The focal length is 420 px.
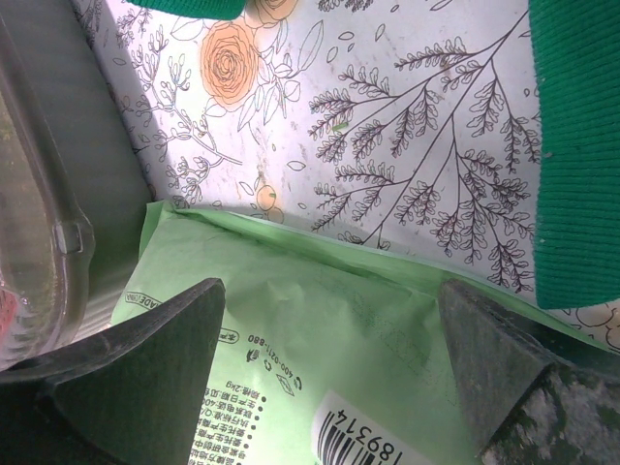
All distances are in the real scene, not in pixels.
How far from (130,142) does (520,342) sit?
0.24 metres

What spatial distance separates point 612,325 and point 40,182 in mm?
226

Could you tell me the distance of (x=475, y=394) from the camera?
0.11m

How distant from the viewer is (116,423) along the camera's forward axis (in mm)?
80

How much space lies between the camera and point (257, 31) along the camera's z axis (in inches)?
7.14

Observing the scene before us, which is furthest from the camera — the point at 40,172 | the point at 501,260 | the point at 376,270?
the point at 40,172

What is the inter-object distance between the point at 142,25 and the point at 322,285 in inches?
6.86

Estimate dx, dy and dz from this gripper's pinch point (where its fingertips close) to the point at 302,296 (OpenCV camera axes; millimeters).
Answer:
(-10, 4, 9)

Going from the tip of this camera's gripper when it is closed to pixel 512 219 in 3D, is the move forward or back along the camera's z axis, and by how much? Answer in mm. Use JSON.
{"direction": "back", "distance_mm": 18}

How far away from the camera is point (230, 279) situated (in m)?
0.17

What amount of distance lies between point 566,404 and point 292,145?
0.463ft

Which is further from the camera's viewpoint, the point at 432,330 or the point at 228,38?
the point at 228,38

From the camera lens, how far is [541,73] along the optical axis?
9.9 cm

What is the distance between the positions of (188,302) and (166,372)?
0.074 ft

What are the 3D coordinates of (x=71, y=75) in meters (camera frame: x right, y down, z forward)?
(-0.128, -0.085, 0.232)

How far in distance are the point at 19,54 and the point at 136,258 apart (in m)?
0.11

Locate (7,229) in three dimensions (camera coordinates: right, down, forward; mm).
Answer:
(-132, -1, 190)

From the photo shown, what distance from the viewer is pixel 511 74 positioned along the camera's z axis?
0.12 metres

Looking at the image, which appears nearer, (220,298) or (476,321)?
(476,321)

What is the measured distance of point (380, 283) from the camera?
156mm

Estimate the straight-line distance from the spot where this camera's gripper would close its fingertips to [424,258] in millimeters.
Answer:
36

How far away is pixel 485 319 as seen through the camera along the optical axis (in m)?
0.10

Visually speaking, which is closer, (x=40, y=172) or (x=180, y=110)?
(x=40, y=172)

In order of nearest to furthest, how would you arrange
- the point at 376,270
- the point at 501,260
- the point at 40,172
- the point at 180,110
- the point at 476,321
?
the point at 476,321
the point at 501,260
the point at 376,270
the point at 40,172
the point at 180,110

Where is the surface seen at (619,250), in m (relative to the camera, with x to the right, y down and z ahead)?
(0.065, 0.004, 0.084)

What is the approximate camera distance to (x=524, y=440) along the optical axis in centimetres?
8.1

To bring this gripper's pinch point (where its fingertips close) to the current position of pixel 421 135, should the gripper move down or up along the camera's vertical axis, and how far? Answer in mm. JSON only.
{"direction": "up", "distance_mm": 54}
